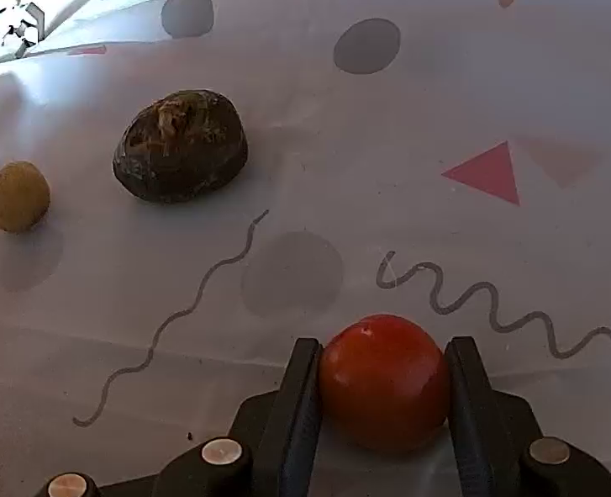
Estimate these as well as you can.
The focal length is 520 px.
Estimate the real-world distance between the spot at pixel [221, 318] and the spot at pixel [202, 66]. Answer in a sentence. The distance from the spot at pixel [221, 318] to the spot at pixel [202, 66] is 5.2 in.
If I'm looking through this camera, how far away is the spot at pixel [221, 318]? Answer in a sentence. The camera is separated from the spot at pixel [221, 318] by 5.7 in.
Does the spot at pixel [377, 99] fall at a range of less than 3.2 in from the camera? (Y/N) N
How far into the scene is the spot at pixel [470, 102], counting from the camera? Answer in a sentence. In this image, the depth of the spot at pixel [470, 102] is roughly 7.0 in.
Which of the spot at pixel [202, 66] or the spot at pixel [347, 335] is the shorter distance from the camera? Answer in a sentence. Out of the spot at pixel [202, 66] and the spot at pixel [347, 335], closest to the camera is the spot at pixel [347, 335].
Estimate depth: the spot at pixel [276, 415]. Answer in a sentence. In this image, the depth of the spot at pixel [276, 415] is roughly 3.7 in.
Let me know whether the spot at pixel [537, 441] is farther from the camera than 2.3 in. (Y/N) Y
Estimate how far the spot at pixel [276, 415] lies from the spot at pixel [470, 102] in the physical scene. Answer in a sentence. The spot at pixel [276, 415] lies at a distance from the spot at pixel [470, 102] of about 5.4 in.
